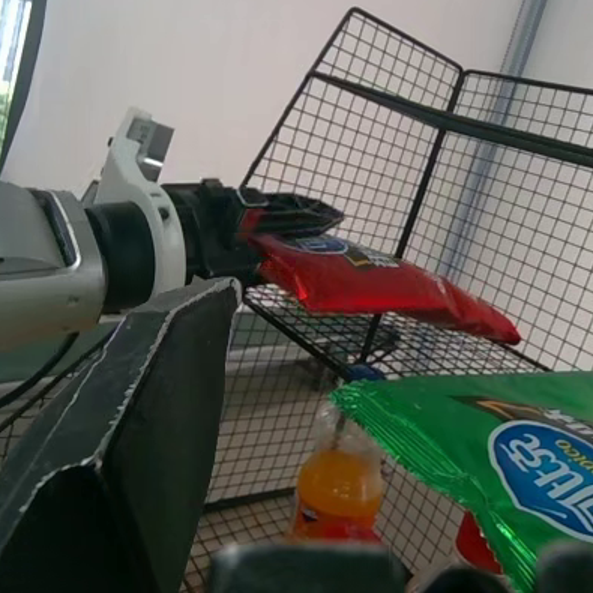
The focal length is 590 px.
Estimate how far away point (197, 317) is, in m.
0.084
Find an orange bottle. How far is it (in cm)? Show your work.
Location: (343, 506)
Endpoints: (301, 471), (381, 481)
Apparent size = sqrt((381 - 301)^2 + (481 - 471)^2) = 81 px
Physical size: about 5.2 cm
Depth = focal length * physical size / apparent size = 590 * 5.2 / 81 = 37.9 cm
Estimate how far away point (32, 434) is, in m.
0.062
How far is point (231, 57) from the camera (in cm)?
65.1
